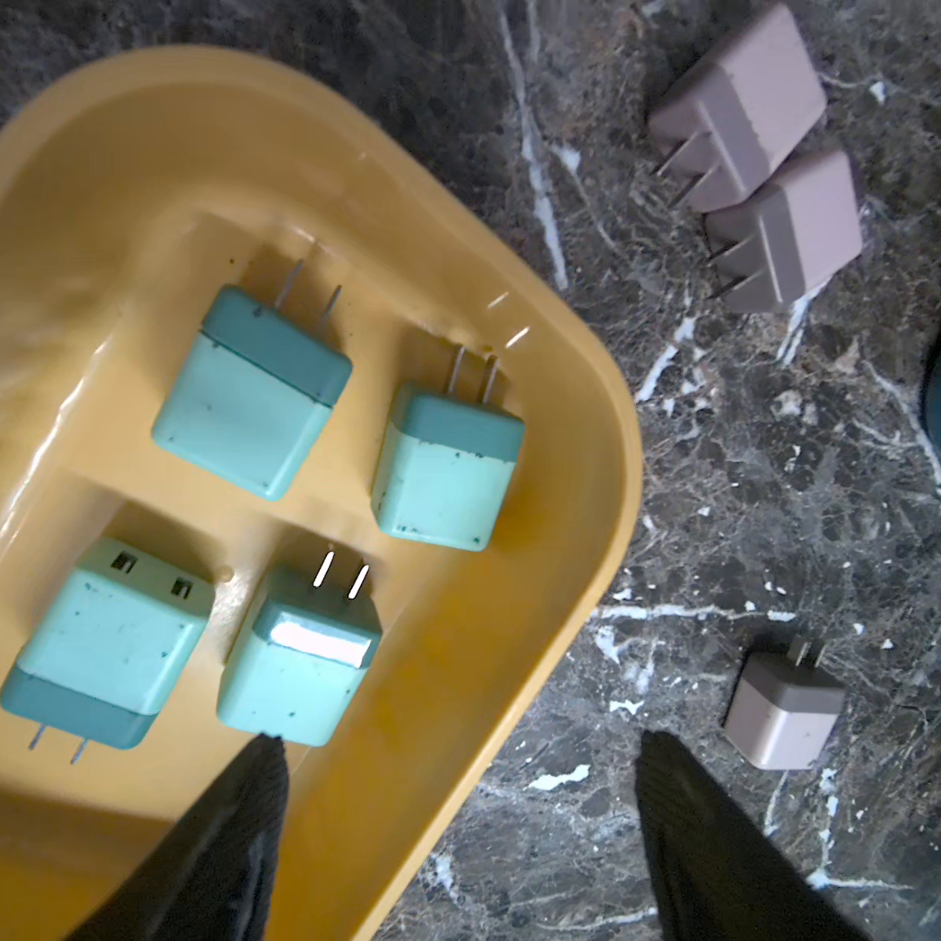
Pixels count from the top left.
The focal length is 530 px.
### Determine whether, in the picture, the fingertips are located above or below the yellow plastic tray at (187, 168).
Below.

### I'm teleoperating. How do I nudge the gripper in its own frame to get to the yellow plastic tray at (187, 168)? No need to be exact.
Left 7 cm; up 9 cm; forward 9 cm.

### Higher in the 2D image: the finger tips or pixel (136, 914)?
The finger tips.

